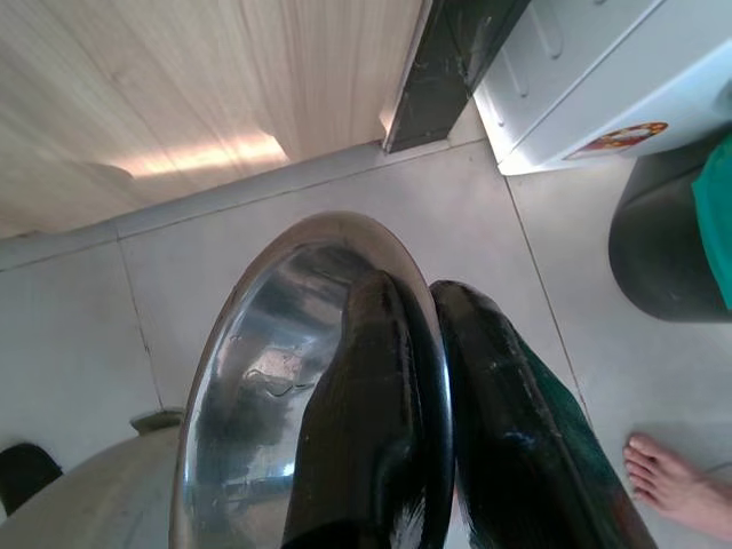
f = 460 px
the point at (642, 168) → the shiny steel plate near (270, 376) length = 807 millimeters
the point at (557, 98) → the point at (153, 233) length = 565 millimeters
the point at (637, 94) → the point at (214, 53) length = 382 millimeters
